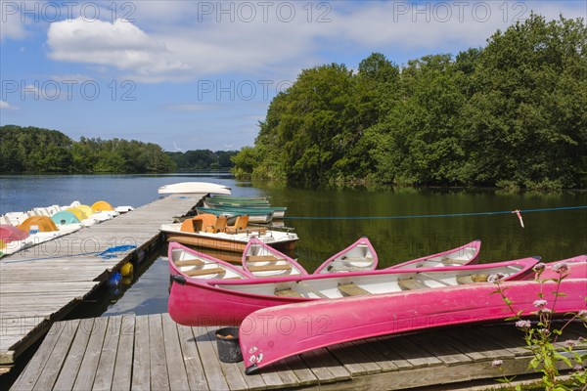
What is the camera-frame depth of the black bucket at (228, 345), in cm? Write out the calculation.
Opposite edges: (225, 327), (231, 363)
Real size across the line of sight: about 41.1 cm
Size in pixels = sqrt((231 - 225)^2 + (363 - 327)^2) = 36 px
Focal length: about 480 px
Depth = focal length * real size / size in pixels = 480 * 41.1 / 36 = 548.0 cm
